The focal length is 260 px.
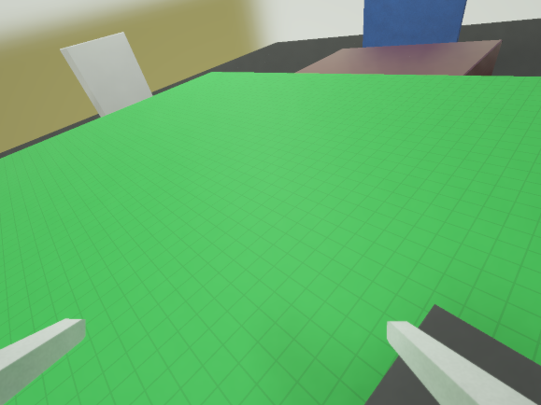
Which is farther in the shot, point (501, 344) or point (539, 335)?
point (539, 335)

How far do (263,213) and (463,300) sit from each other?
204 mm

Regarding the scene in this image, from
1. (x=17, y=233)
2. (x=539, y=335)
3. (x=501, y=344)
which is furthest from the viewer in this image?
(x=17, y=233)

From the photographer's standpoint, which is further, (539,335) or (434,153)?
(434,153)

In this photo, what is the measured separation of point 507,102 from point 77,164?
81.7cm

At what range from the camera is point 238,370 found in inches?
7.38

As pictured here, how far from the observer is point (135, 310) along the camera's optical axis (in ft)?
0.799

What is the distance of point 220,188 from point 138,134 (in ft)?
1.309

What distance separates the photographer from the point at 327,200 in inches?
12.45

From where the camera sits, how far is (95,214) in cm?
39.2

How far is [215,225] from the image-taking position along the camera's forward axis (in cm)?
31.9

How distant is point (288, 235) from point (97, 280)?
218mm

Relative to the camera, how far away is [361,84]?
0.611 metres

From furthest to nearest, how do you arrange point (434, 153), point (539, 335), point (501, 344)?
point (434, 153) > point (539, 335) > point (501, 344)

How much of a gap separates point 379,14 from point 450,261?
2.406m

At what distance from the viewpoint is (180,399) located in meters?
0.179

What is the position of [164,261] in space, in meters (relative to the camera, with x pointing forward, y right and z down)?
(0.286, -0.118, 0.066)

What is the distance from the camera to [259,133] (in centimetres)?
50.7

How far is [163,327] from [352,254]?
0.604 ft

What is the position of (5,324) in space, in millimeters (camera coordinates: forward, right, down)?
(259, -275, 126)

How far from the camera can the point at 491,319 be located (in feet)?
0.607

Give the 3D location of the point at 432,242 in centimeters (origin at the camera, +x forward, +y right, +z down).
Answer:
(24.3, 14.8, 3.7)

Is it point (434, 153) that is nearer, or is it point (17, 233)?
point (434, 153)
